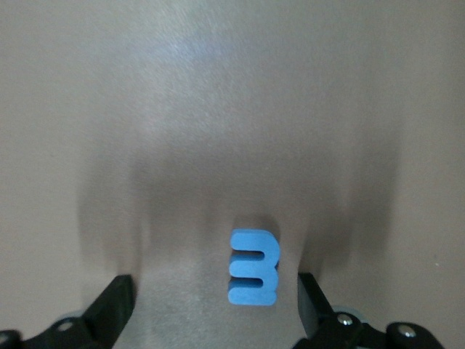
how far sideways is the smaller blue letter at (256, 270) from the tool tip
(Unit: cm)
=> About 2.1 cm right, I think.
